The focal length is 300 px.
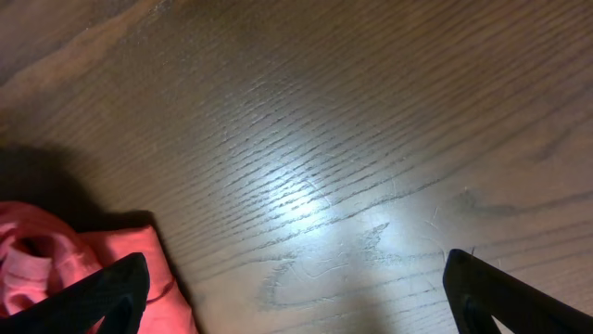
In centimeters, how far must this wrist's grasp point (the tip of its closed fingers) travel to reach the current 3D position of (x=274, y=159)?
10.7

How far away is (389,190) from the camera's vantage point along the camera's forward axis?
0.20 meters

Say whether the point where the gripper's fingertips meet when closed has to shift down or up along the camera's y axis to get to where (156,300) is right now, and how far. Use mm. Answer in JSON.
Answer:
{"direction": "down", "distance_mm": 68}

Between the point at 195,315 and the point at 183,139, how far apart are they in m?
0.16

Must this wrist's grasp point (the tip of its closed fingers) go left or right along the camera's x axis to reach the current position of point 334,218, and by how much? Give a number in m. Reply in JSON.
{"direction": "right", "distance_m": 0.029}

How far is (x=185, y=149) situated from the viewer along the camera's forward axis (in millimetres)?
194

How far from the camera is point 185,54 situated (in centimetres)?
16.9

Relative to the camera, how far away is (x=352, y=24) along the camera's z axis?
15.8 centimetres

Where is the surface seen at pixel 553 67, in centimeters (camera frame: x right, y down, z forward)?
(14.1, -5.3, 16.2)

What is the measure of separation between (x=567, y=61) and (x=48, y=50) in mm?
289

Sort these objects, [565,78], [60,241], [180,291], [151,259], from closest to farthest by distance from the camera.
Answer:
[565,78] < [60,241] < [151,259] < [180,291]

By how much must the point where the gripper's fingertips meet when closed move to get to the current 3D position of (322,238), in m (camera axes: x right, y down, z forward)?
(0.021, 0.018, 0.123)

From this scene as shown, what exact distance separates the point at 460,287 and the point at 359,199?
0.386 feet

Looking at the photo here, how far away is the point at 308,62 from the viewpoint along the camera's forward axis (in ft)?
0.55

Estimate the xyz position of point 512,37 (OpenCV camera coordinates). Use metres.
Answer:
(0.115, -0.067, 0.157)

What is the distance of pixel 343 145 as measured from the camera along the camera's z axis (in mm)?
187

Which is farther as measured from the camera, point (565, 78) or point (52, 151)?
point (52, 151)

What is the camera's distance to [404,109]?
0.578 ft

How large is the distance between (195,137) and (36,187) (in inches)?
5.03

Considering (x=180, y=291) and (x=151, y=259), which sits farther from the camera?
(x=180, y=291)

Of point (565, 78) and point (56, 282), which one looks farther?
point (56, 282)

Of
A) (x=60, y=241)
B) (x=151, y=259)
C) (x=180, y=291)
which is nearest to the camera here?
(x=60, y=241)

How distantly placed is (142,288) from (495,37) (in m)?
0.20

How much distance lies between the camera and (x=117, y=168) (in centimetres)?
20.3

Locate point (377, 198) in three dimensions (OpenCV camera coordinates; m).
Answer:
(0.056, 0.022, 0.202)

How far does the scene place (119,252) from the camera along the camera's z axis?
0.21 meters

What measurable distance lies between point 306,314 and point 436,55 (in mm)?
217
